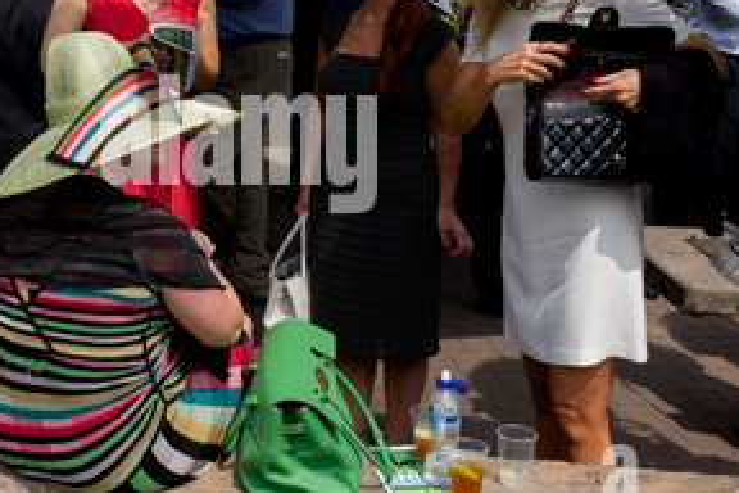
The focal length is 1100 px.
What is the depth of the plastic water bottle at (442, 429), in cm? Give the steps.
Edge pixels: (448, 369), (439, 486)
True size ≈ 30.9 cm
Size in the image = √((448 - 439)² + (486 - 369)²) = 117 px
Distance = focal length × true size / size in the image = 1100 × 30.9 / 117 = 290.5 cm
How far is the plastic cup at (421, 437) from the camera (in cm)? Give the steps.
Edge pixels: (420, 403), (423, 463)
True size ≈ 16.4 cm
Size in the image = √((423 - 420)² + (463 - 403)²) = 60 px
Distance = focal length × true size / size in the image = 1100 × 16.4 / 60 = 300.7 cm
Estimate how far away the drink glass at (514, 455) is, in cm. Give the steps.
Edge pixels: (516, 423), (516, 488)
True size ≈ 17.5 cm
Size in the image = 488 - 423 = 65 px
Distance = focal length × true size / size in the image = 1100 × 17.5 / 65 = 296.2 cm
